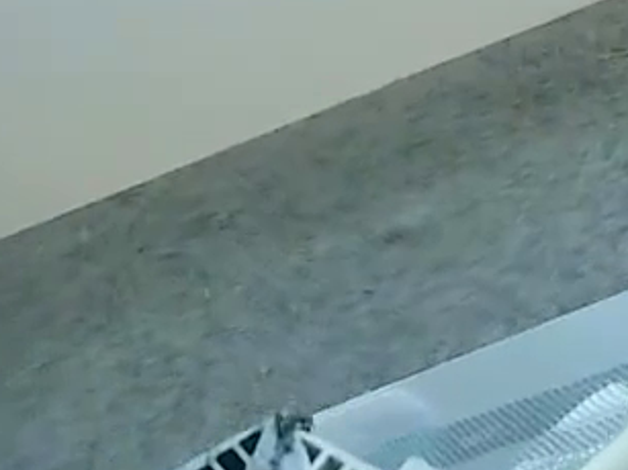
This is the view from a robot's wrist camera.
* **3D distance between the spot at pixel x=273, y=397 and the spot at pixel x=530, y=199:** 15 centimetres
* **the spot at pixel x=117, y=107 range from camera:** 49 centimetres
* **distance camera to the spot at pixel x=195, y=184:** 52 centimetres
